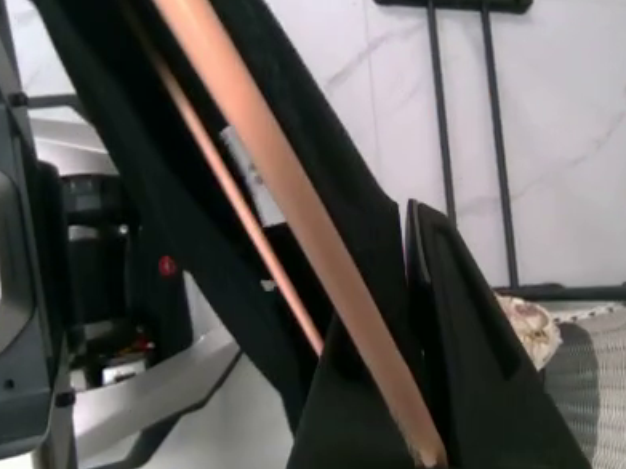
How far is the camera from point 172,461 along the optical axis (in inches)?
41.98

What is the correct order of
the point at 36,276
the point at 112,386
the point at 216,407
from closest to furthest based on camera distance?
the point at 36,276 < the point at 112,386 < the point at 216,407

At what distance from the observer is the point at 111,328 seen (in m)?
0.88

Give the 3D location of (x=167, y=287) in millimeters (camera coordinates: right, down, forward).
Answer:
(-227, 83, 844)

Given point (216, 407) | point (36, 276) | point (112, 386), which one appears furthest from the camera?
point (216, 407)

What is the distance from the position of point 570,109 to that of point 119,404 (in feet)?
3.92

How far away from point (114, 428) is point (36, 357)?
492 mm

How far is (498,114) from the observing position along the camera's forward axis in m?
1.23

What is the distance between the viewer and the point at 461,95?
48.29 inches

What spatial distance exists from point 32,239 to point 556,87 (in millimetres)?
1256

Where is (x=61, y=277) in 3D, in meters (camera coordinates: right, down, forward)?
(-0.202, 0.035, 0.440)

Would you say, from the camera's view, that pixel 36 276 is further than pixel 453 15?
No

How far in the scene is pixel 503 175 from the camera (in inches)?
47.86

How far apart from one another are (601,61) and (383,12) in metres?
0.59

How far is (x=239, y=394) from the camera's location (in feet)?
3.60

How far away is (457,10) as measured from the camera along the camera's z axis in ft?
4.08

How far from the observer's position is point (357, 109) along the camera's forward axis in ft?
3.90

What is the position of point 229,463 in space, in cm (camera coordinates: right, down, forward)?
(-16.7, 46.7, 107.6)

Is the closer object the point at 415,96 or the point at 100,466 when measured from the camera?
the point at 100,466

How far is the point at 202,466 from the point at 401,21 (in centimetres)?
107.9

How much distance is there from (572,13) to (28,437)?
145.6 centimetres

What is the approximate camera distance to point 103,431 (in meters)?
0.81

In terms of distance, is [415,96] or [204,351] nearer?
[204,351]
